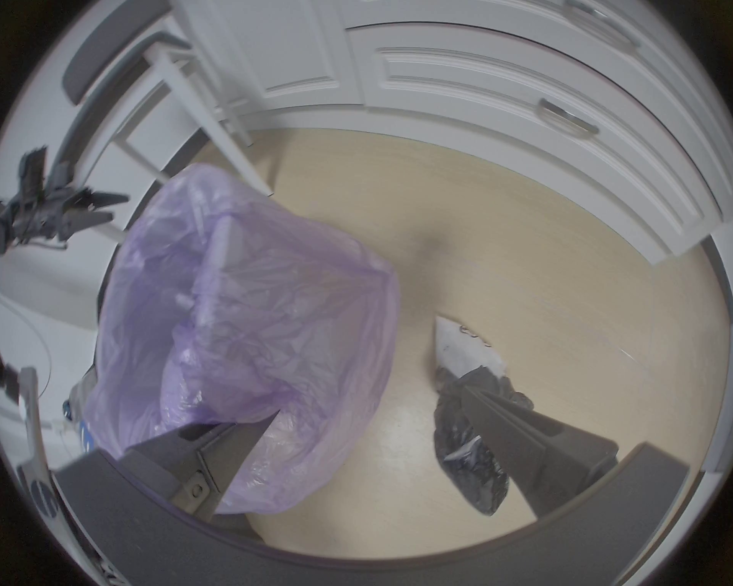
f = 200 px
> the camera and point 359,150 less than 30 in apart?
Yes.
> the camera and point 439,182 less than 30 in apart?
Yes.
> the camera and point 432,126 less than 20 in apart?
Yes.
